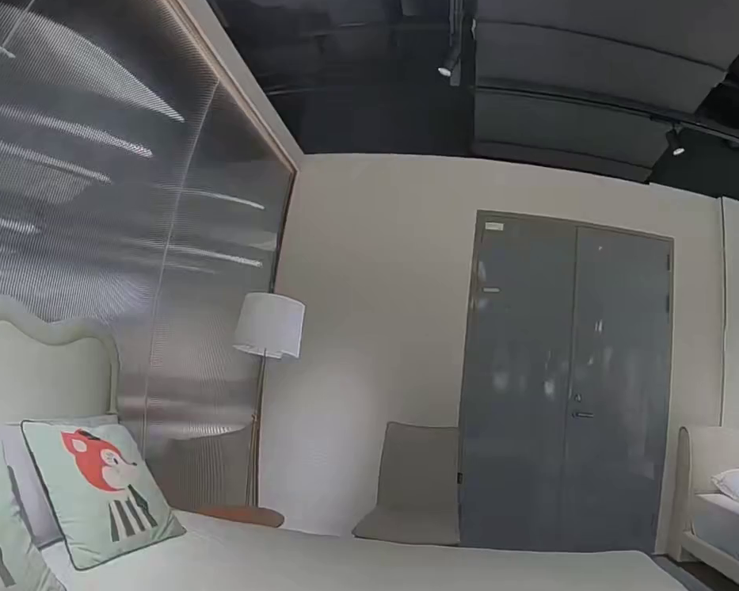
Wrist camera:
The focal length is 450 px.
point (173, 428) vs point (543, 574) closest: point (543, 574)
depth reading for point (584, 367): 271 cm
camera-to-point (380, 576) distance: 96 cm
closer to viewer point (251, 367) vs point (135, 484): point (135, 484)
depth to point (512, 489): 260 cm
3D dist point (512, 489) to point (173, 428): 207 cm
